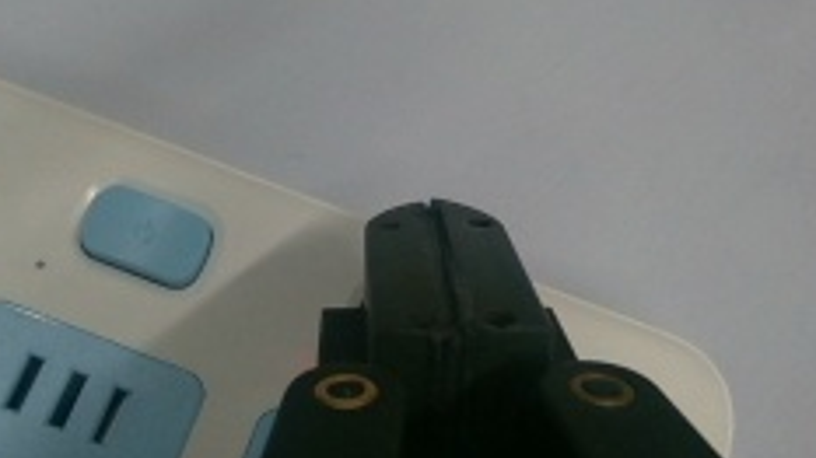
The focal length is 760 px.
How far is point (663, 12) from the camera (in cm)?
17.1
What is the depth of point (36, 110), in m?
0.12
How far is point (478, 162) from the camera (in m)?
0.15
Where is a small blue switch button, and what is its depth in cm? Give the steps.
Pixel: (145, 235)
Opposite edges: (85, 210), (205, 258)
Apparent size = √((205 − 85)² + (258 − 210)²) = 129 px
True size ≈ 1.9 cm
Depth = focal length × true size ÷ apparent size = 760 × 1.9 ÷ 129 = 11.2 cm
